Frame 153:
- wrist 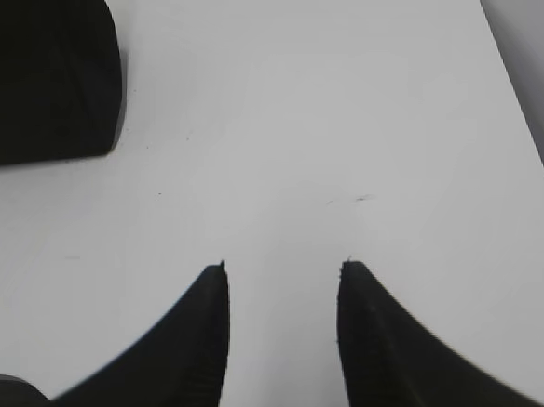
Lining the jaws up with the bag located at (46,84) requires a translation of 0.171 m to the left and 0.015 m up.
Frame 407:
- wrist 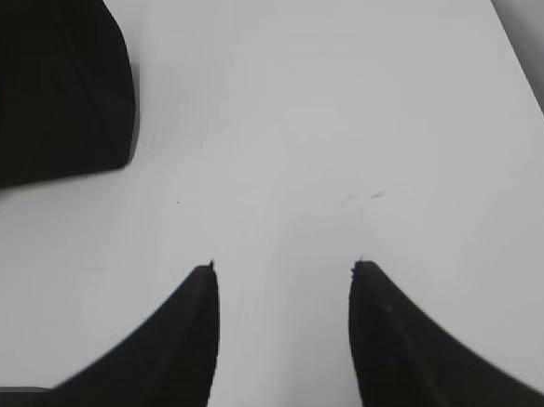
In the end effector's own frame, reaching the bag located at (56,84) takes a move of 0.162 m to the left, 0.016 m up and 0.247 m forward.
